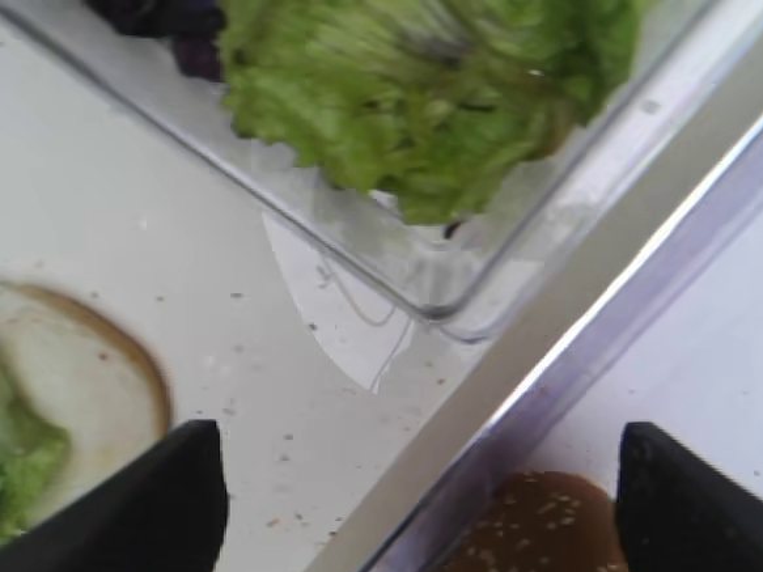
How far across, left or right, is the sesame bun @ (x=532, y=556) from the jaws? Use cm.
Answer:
right 2.9cm
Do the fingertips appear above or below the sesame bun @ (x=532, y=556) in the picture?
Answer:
above
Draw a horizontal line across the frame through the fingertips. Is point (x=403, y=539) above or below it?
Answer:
below
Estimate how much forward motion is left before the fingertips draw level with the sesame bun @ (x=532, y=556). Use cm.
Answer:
3.4cm
